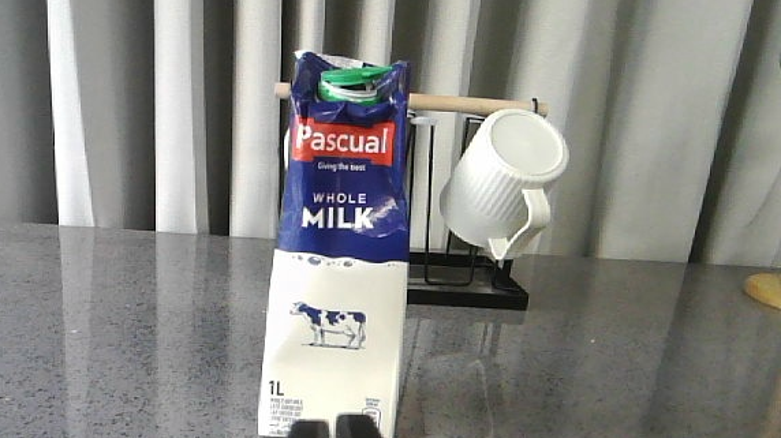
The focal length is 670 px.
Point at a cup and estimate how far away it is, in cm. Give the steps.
Position in the image: (494, 201)
Edges: (474, 243), (545, 120)
Size in the image = √((545 - 474)² + (243 - 120)²) = 142 px
True size ≈ 11.6 cm
Distance = focal length × true size / size in the image = 670 × 11.6 / 142 = 54.7 cm
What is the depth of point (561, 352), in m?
0.509
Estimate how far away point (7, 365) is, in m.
0.430
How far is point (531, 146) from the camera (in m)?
0.534
